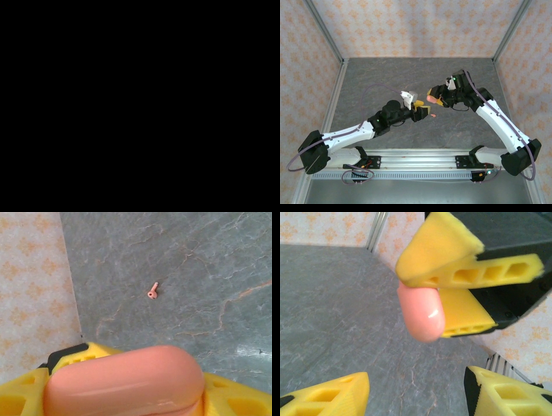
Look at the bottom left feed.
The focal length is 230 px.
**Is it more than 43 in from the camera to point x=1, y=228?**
no

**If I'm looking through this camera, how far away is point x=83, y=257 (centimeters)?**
Maybe 61 cm.

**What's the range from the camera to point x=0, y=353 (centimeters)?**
Estimated at 67 cm.

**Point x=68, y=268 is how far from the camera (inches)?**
Its depth is about 31 in.

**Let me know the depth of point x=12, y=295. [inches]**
27 in.

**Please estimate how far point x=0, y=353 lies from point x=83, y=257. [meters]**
~0.38 m

